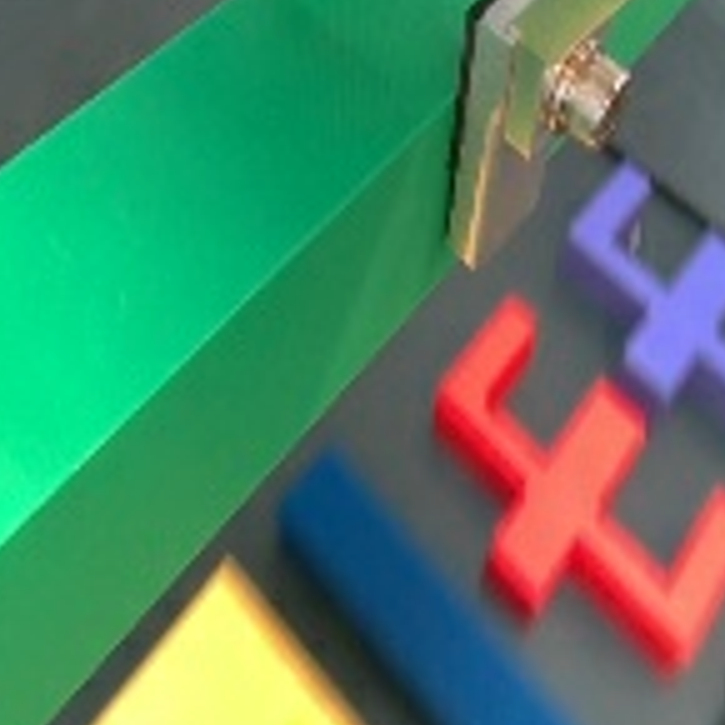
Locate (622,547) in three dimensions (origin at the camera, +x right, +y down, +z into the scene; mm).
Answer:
(130, 69, 398)

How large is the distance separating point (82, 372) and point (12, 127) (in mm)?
309

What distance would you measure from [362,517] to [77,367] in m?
0.294

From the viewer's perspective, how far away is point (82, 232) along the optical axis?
11.6cm

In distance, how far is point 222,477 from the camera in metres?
0.132

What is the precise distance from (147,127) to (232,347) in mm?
33

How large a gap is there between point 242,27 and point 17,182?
44 mm

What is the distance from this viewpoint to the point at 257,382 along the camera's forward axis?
0.411 feet

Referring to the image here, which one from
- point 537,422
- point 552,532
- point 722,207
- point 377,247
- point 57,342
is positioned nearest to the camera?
point 57,342

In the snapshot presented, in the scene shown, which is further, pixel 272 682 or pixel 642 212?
pixel 642 212

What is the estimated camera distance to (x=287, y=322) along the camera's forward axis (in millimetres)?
124

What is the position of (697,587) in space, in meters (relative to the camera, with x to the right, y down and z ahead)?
(0.164, 0.082, 0.391)

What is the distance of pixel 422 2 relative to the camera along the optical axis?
143 millimetres

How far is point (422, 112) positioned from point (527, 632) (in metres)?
0.319

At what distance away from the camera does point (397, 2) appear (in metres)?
0.142

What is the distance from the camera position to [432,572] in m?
0.382

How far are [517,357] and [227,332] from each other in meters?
0.358

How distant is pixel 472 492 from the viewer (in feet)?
1.449

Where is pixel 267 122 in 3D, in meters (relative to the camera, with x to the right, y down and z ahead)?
(-0.016, -0.030, 0.127)

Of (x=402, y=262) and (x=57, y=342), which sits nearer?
(x=57, y=342)

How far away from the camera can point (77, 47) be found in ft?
1.270

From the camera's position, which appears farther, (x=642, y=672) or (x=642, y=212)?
(x=642, y=212)

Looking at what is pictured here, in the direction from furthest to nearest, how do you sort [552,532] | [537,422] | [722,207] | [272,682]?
[722,207]
[537,422]
[552,532]
[272,682]
